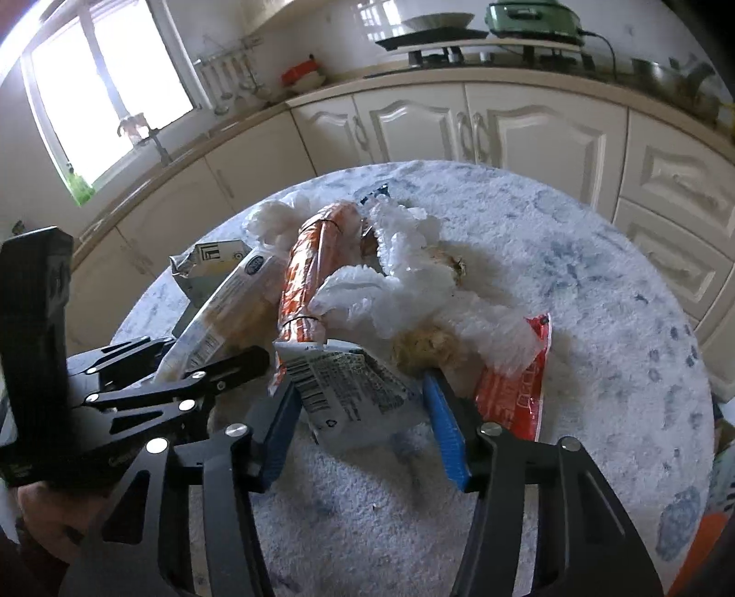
What depth does the camera see the surface at column 330, row 258 at? Answer: 6.3 in
What's the range from the camera to the surface at column 319, row 332? Answer: 4.9 in
How far off is the surface at column 481, row 308 from the surface at column 412, row 384? Answer: 1.8 in
Taking depth into account, what's the distance between the surface at column 483, row 375 and the surface at column 330, row 258? Answer: 4.0 in
For this image, determine the depth of the surface at column 412, row 384. Answer: 4.3 in
Check if the surface at column 483, row 375 is closer to camera than the surface at column 304, row 71. Answer yes or no. Answer: yes
Let me check the distance from the surface at column 319, row 332 to the surface at column 304, row 71. Answer: 69.2 in
